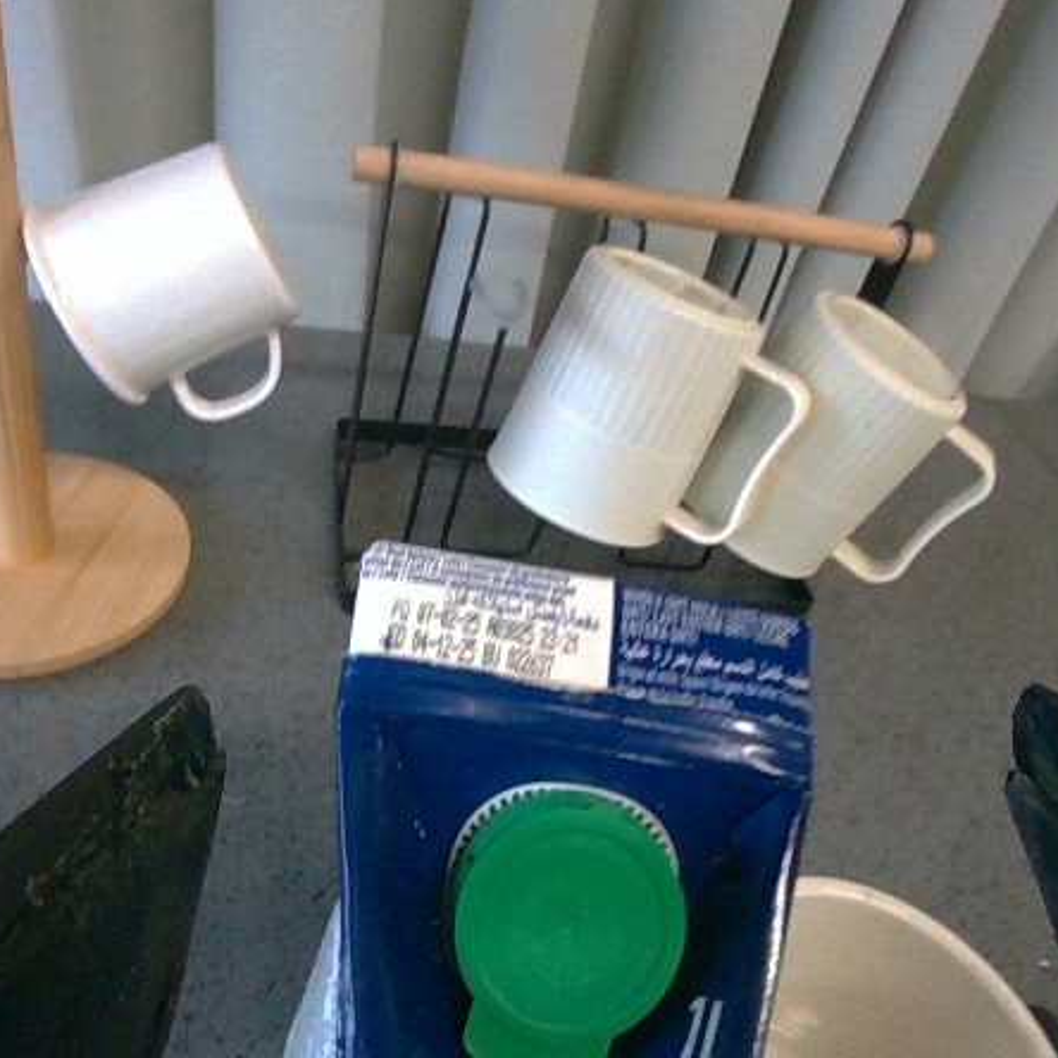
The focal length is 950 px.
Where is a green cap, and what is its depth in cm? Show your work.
Location: (565, 918)
Edge pixels: (442, 919), (687, 919)
Apparent size = 687 - 442 = 245 px
Physical size ~ 3.1 cm
Distance = focal length * physical size / apparent size = 950 * 3.1 / 245 = 12.0 cm
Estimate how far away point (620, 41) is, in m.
0.527
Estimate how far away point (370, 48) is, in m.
0.483
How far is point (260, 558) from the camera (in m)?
0.422
